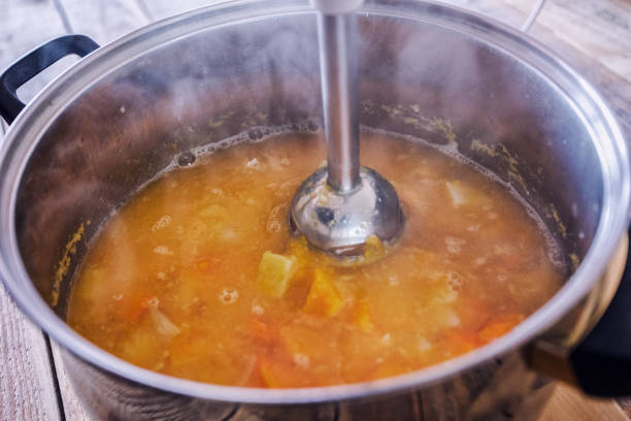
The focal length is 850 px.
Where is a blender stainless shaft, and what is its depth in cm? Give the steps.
Pixel: (340, 99)
Endpoints: (334, 14), (342, 192)
Apparent size = √((342 − 334)² + (192 − 14)²) = 178 px
Real size ≈ 9.5 cm
Depth = focal length × real size / apparent size = 850 × 9.5 / 178 = 45.4 cm
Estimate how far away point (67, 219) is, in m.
0.53
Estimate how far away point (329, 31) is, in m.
0.43
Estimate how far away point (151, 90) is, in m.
0.56
